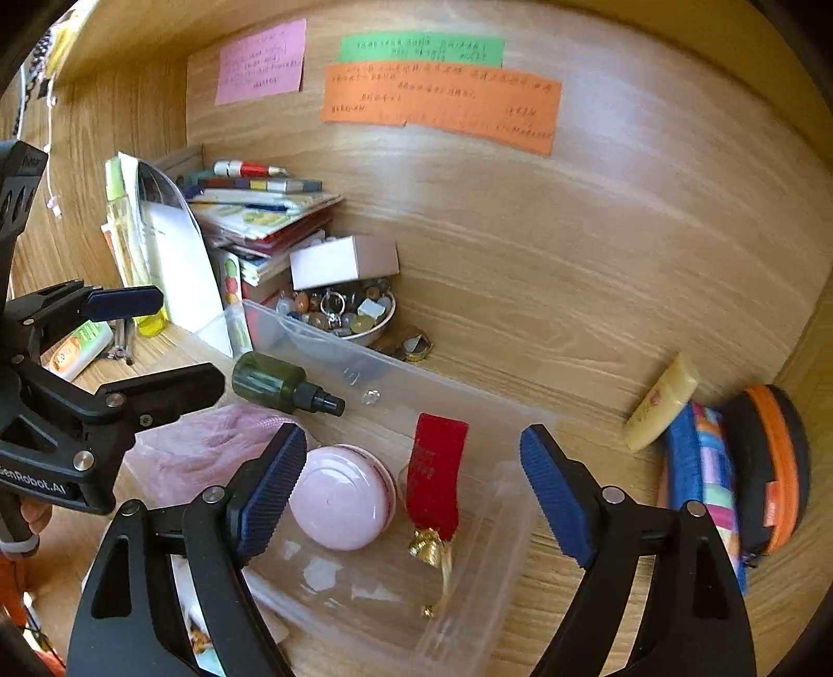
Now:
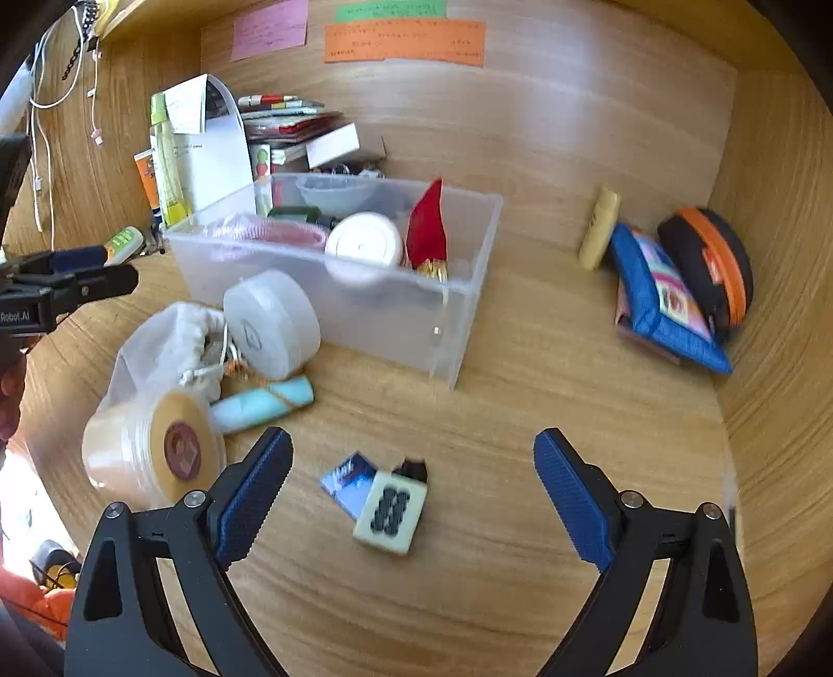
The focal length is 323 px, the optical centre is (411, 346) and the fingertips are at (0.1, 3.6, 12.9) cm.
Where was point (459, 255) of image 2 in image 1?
[479, 464]
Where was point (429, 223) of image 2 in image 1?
[438, 492]
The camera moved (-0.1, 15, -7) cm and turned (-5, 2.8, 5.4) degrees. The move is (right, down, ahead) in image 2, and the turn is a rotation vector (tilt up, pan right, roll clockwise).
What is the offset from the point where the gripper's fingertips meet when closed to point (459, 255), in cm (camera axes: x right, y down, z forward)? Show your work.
Match in image 1: (479, 464)
Lens distortion: small
Corrected for the turn = (479, 464) rotated by (5, -2.8, -5.4) degrees = (470, 426)
Shift in y = 426 − 255 = 171 px
Pixels from centre = 426 − 346 = 80 px
Depth = (focal length × move down − pixels from centre × move ahead) / shift = (323 × 15 − 80 × (-7)) / 171 = (4845 − (-560)) / 171 = 5405 / 171 = 31.6 cm
Right of the camera ≈ 4.9 cm
Down from the camera ≈ -9.2 cm
From the fingertips = (right, down, depth) − fingertips = (4.9, -9.2, 31.6) − (0.1, 3.6, 12.9) = (4.8, -12.8, 18.7) cm
Would the fingertips close on that exact spot? no
